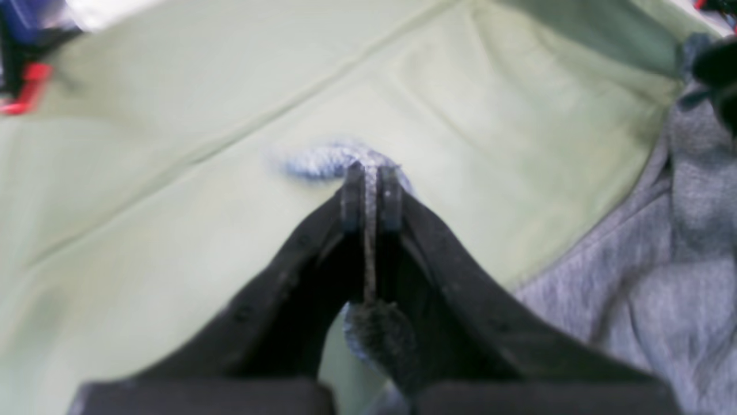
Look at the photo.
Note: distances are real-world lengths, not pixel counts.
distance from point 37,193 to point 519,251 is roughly 0.34 m
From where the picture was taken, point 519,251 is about 0.19 m away.
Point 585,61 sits 0.27 m from the camera.
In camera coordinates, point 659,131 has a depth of 0.23 m.
